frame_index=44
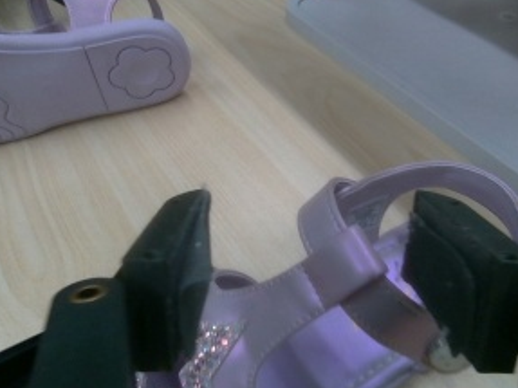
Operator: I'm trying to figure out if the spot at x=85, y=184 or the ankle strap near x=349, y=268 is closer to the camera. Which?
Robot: the ankle strap near x=349, y=268
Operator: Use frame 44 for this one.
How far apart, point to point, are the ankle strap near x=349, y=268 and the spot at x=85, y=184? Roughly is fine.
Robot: ~17 cm
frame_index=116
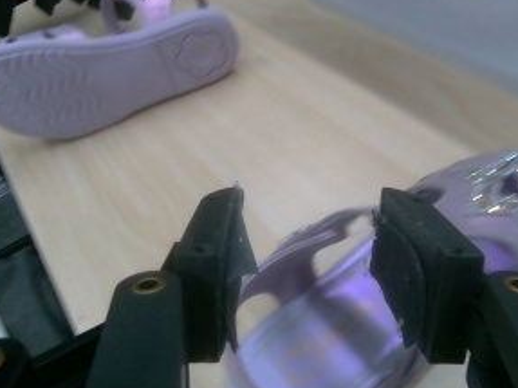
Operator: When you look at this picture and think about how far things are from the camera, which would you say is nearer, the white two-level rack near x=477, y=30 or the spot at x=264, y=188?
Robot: the spot at x=264, y=188
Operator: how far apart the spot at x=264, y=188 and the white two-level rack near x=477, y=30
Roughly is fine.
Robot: ~19 cm
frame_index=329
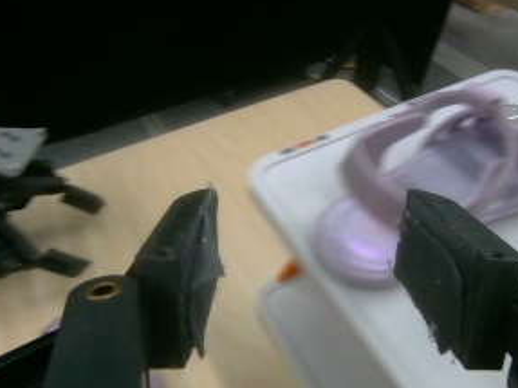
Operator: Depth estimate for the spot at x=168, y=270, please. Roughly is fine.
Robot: ~7 cm
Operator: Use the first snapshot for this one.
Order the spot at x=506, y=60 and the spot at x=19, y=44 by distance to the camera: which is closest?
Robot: the spot at x=19, y=44
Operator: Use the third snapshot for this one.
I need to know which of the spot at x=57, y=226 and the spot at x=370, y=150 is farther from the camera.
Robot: the spot at x=57, y=226
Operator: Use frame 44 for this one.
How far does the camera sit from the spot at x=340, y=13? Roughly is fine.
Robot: ~29 cm
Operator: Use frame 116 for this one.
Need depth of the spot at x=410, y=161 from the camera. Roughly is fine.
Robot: ~22 cm
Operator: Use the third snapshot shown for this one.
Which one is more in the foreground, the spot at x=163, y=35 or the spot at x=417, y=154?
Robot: the spot at x=417, y=154
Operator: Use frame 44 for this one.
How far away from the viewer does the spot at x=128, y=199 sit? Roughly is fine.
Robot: ~21 cm
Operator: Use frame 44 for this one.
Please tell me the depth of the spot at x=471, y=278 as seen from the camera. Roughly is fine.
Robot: ~7 cm
